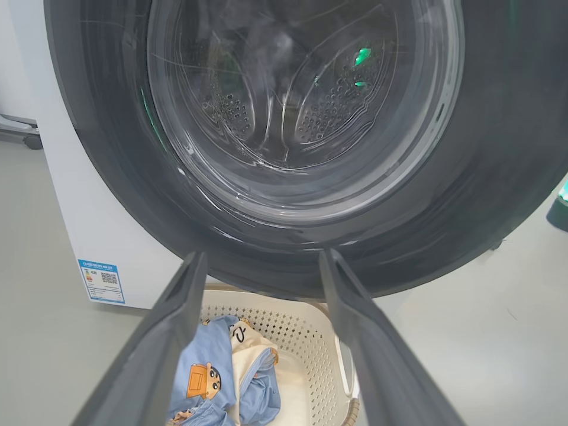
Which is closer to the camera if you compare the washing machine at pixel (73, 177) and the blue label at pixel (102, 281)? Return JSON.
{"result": "washing machine"}
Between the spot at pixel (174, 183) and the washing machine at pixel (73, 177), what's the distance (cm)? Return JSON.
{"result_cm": 14.8}
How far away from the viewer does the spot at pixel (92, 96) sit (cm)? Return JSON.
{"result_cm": 29.2}
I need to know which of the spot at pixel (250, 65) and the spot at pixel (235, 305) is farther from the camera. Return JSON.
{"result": "spot at pixel (235, 305)"}
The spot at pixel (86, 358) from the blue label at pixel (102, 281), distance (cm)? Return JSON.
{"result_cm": 13.2}
